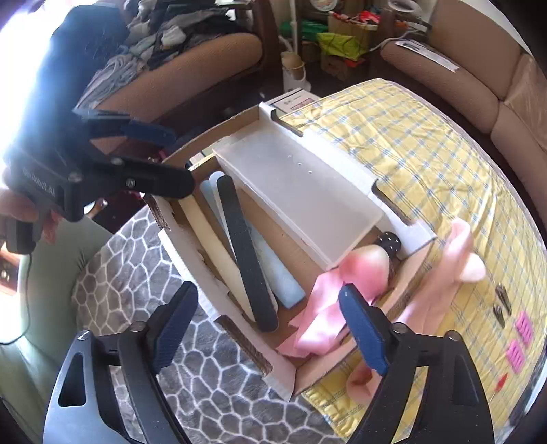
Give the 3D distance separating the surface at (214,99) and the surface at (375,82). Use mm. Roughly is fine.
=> roughly 546mm
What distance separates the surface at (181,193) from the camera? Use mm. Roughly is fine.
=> roughly 113mm
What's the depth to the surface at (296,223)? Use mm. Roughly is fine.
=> roughly 187mm
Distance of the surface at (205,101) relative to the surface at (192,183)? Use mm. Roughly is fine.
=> roughly 685mm
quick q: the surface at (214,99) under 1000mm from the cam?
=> yes
